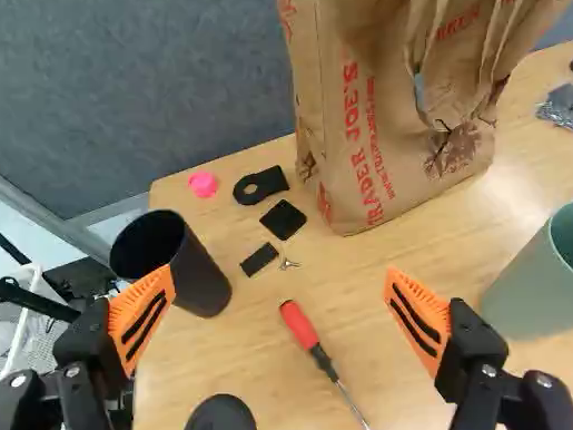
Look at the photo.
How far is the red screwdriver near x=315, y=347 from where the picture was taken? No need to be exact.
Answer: 33 centimetres
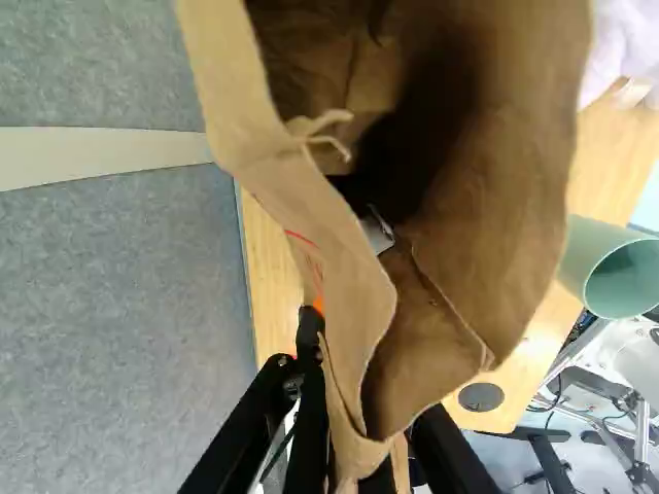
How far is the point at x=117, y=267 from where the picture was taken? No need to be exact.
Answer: 25 centimetres
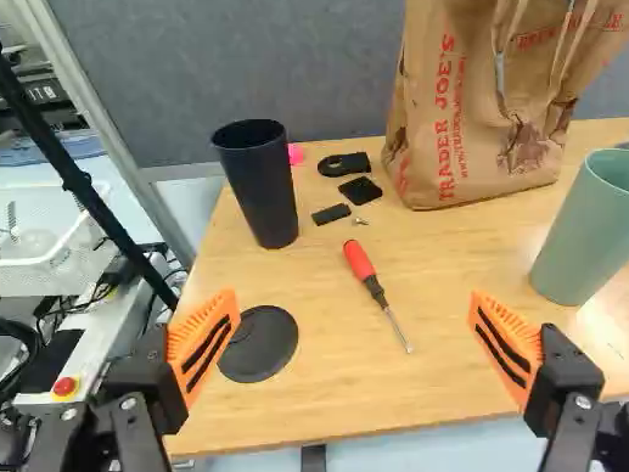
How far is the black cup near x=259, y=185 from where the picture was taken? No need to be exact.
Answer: 37 centimetres
